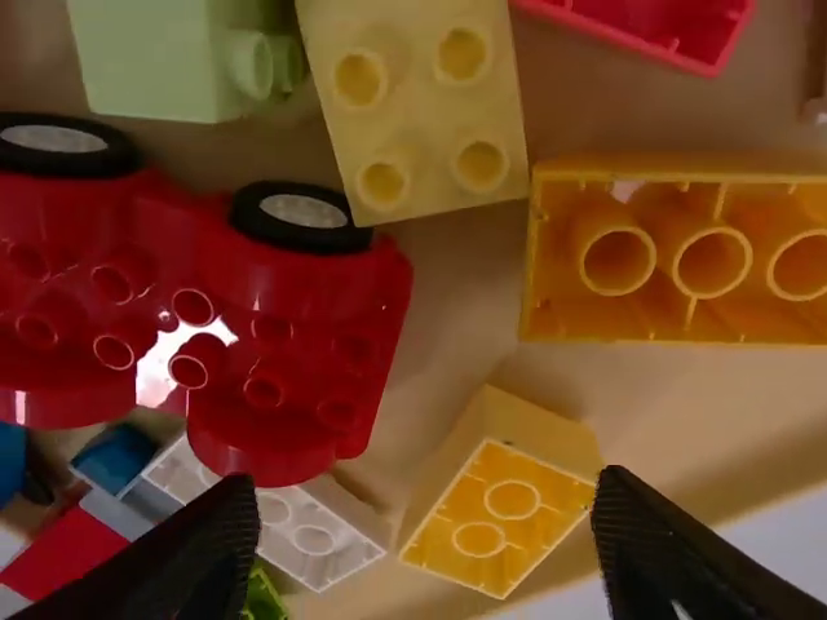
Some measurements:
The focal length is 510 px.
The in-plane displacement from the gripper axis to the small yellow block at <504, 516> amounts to 2.0 centimeters right and 2.8 centimeters down.
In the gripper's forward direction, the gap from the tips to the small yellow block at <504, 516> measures 2.1 centimeters.
